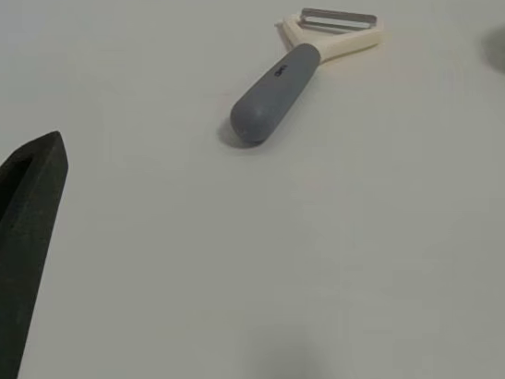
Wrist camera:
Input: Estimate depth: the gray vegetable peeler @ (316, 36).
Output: 382 mm
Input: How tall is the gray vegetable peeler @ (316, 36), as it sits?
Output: 22 mm
